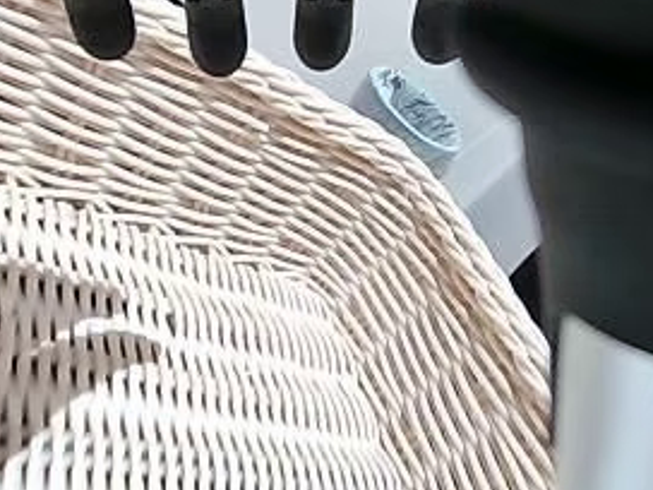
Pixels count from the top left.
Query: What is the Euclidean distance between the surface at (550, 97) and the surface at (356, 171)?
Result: Around 10in.
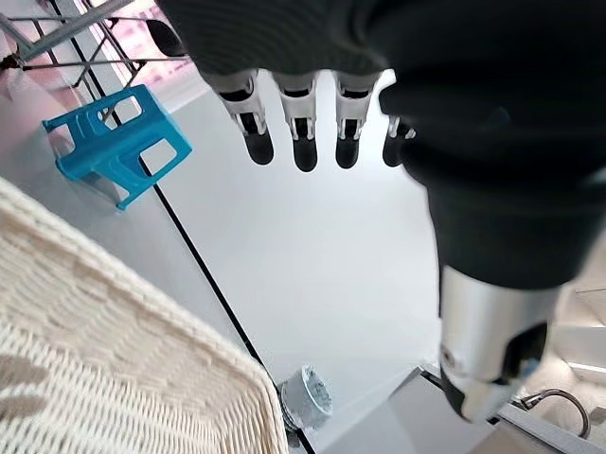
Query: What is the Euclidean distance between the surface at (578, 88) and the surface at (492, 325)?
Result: Around 2in.
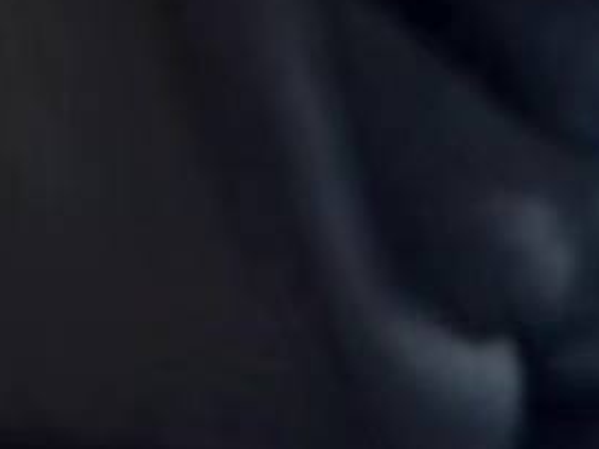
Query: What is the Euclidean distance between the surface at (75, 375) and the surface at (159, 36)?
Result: Around 1in.
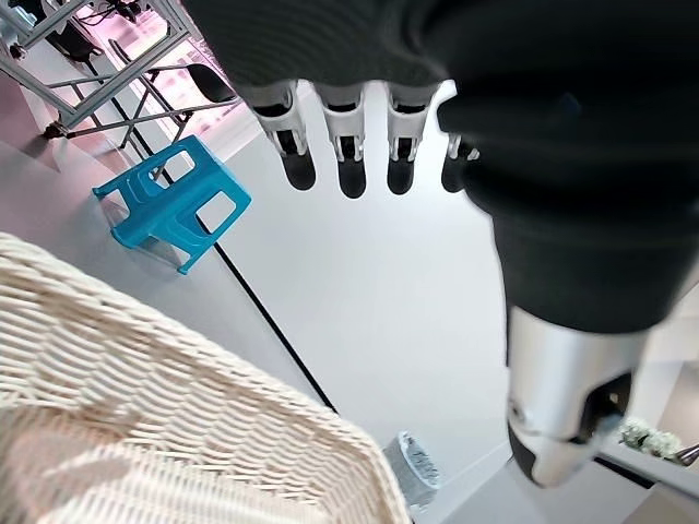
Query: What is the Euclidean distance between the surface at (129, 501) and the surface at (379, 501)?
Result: Around 7in.
